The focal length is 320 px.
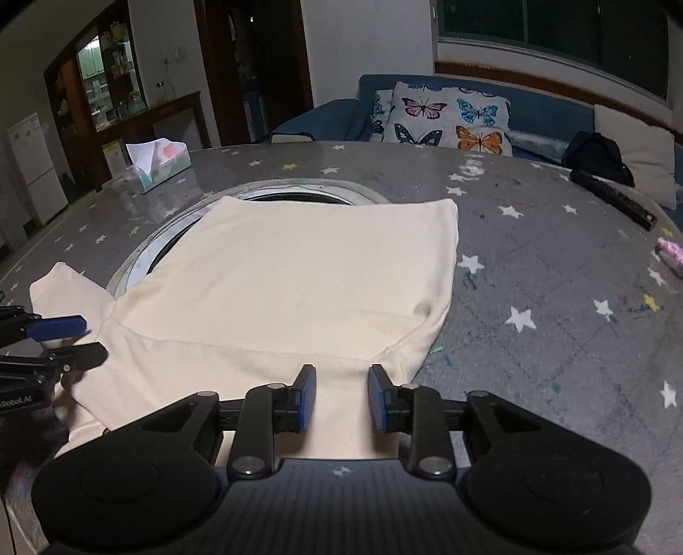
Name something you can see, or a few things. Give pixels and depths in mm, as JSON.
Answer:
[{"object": "tissue box", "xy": [158, 165], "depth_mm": 479}]

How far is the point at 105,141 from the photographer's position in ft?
5.47

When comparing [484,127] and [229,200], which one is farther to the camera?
[484,127]

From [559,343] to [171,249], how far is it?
14.40 inches

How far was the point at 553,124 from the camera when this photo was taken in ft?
4.04

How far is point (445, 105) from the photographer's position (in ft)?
4.08

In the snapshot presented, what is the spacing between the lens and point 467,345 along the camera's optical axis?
19.1 cm

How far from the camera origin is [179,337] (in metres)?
0.22

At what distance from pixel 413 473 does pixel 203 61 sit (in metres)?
2.72

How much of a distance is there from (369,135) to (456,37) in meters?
1.24

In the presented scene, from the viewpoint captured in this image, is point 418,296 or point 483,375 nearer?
point 483,375

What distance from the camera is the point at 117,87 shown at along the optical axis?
211.8cm

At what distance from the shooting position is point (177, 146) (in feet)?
1.66

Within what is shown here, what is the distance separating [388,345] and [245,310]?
4.38 inches

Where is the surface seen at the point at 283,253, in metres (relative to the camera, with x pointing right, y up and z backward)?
(-0.052, 0.038, -0.282)

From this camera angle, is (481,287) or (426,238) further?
(426,238)

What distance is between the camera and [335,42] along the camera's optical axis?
1.49 metres

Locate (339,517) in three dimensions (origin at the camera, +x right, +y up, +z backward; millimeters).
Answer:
(0, -36, -43)
